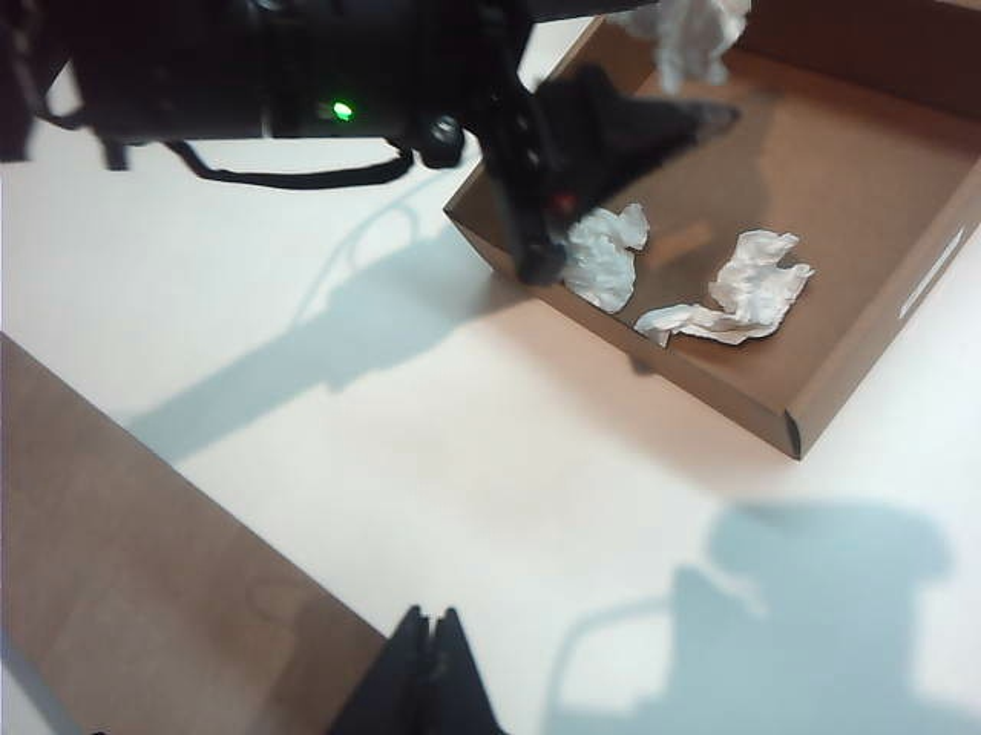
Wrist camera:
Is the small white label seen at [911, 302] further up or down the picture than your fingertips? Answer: The small white label seen at [911, 302] is further up in the picture.
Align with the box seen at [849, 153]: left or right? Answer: Right, judging by the image.
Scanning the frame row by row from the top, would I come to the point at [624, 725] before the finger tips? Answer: No.
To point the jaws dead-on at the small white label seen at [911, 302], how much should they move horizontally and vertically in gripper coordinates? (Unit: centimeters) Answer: It's 17.2 cm right and 4.5 cm down in the gripper's frame.
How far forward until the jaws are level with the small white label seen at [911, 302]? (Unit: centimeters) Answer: About 19.7 cm along the axis.
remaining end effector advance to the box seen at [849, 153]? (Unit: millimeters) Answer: Approximately 289 mm.
